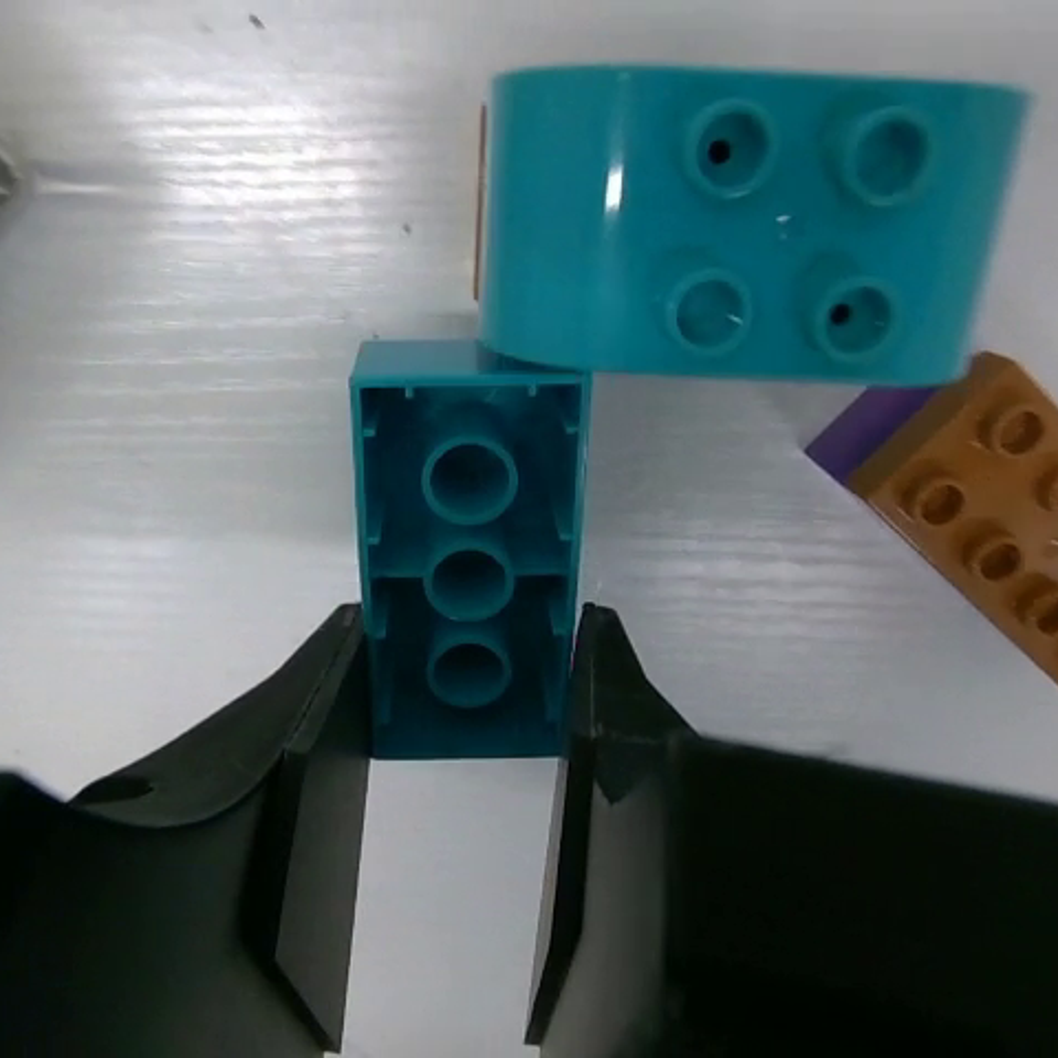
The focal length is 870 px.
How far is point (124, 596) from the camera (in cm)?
18.1
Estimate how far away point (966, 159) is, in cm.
9.0
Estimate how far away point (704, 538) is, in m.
0.177
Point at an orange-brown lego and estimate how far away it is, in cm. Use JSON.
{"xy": [990, 483], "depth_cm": 14.3}
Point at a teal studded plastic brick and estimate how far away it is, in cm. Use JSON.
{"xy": [466, 435], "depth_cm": 11.8}
